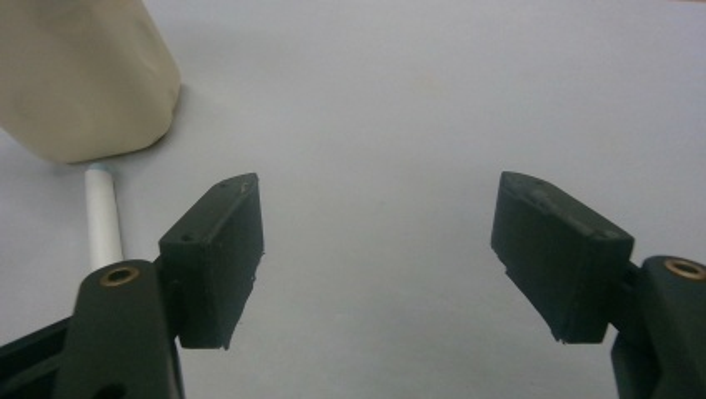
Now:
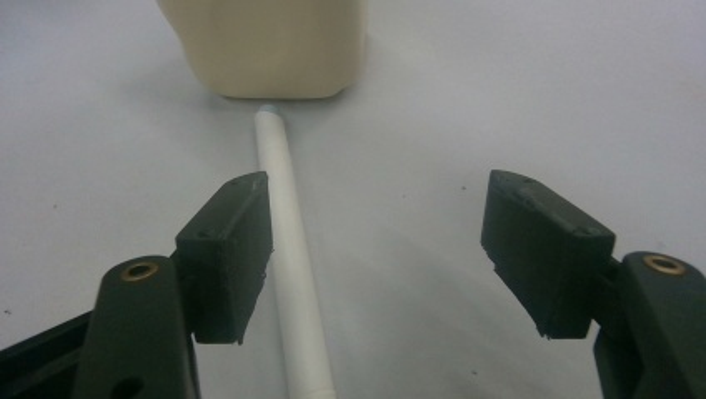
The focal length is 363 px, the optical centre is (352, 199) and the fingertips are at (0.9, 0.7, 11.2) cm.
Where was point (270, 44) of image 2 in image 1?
[76, 118]
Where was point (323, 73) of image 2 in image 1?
[133, 130]
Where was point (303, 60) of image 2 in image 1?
[110, 124]
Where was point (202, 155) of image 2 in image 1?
[45, 215]
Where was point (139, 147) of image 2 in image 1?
out of view
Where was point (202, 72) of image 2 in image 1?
[34, 149]
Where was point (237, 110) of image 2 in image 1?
[75, 172]
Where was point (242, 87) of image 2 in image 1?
[71, 153]
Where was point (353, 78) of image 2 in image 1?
[168, 126]
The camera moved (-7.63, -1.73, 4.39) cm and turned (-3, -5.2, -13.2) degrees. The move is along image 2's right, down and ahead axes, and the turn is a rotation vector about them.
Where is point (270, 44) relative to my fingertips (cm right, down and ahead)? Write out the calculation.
Same point in image 1: (76, 118)
Lens distortion: small
Corrected for the turn = (76, 118) rotated by (3, 5.2, 13.2) degrees = (147, 48)
Disparity in x = 147 − 270 = -123 px
Pixels from centre = 147 − 352 = -205 px
Depth = (focal length × move right − pixels from centre × move ahead) ÷ disparity = (363 × (-7.63) − (-205) × 4.39) ÷ (-123) = (-2769.69 − (-899.95)) ÷ (-123) = -1869.74 ÷ (-123) = 15.2 cm
Right of the camera = (x − centre x) × depth ÷ focal length = (270 − 352) × 15.2 ÷ 363 = -3.4 cm
Down from the camera = (y − centre y) × depth ÷ focal length = (44 − 199) × 15.2 ÷ 363 = -6.5 cm
From the fingertips = (right, down, depth) − fingertips = (-3.4, -6.5, 15.2) − (0.9, 0.7, 11.2) = (-4.3, -7.2, 4.0) cm
Between the fingers? no
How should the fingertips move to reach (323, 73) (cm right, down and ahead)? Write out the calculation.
Same point in image 1: (133, 130)
Lens distortion: small
Corrected for the turn = (133, 130) rotated by (3, 5.2, 13.2) degrees = (195, 71)
Disparity in x = 195 − 323 = -128 px
Pixels from centre = 195 − 352 = -157 px
Depth = (focal length × move right − pixels from centre × move ahead) ÷ disparity = (363 × (-7.63) − (-157) × 4.39) ÷ (-128) = (-2769.69 − (-689.23)) ÷ (-128) = -2080.46 ÷ (-128) = 16.3 cm
Right of the camera = (x − centre x) × depth ÷ focal length = (323 − 352) × 16.3 ÷ 363 = -1.3 cm
Down from the camera = (y − centre y) × depth ÷ focal length = (73 − 199) × 16.3 ÷ 363 = -5.7 cm
From the fingertips = (right, down, depth) − fingertips = (-1.3, -5.7, 16.3) − (0.9, 0.7, 11.2) = (-2.2, -6.4, 5.1) cm
Between the fingers? no
